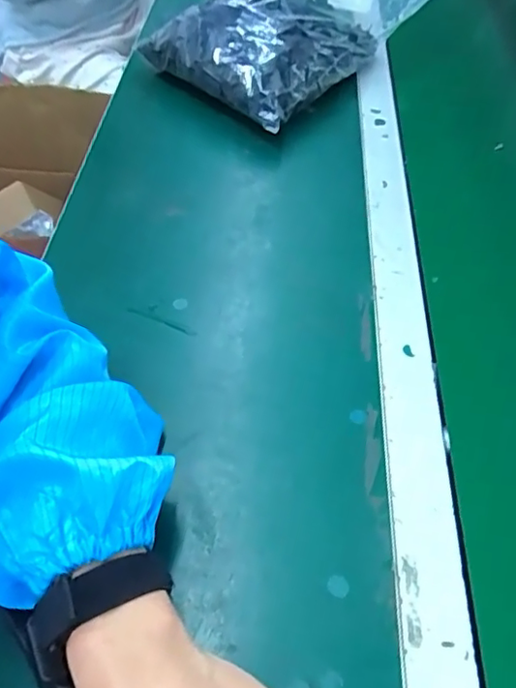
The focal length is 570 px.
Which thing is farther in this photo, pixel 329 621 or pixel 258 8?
pixel 258 8

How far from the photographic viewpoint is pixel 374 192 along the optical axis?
581 millimetres

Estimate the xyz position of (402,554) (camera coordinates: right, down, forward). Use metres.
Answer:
(0.091, 0.133, 0.365)

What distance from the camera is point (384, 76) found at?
0.727m

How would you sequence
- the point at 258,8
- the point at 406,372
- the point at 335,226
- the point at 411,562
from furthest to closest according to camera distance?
the point at 258,8 > the point at 335,226 > the point at 406,372 > the point at 411,562

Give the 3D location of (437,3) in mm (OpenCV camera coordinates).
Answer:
(230, -438, 718)

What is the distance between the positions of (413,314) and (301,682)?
0.284 metres

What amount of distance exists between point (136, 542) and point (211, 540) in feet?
0.283

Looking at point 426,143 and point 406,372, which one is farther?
point 426,143

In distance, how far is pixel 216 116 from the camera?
0.667m

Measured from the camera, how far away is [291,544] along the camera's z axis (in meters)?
0.371

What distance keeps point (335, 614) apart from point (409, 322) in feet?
0.768

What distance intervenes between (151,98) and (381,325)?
446mm

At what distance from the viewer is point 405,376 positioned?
44.5 centimetres

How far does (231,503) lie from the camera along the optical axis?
0.384 meters

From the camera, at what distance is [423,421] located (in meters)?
0.422

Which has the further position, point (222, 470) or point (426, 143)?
point (426, 143)

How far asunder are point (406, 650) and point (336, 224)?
1.193 feet

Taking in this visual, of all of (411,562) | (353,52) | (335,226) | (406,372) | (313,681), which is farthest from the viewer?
(353,52)

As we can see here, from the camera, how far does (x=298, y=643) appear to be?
0.337 metres

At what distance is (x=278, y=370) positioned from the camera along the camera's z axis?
45.2cm

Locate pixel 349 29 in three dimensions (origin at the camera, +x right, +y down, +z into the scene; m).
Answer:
(0.109, -0.378, 0.671)

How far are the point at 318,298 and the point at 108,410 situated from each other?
22.5cm
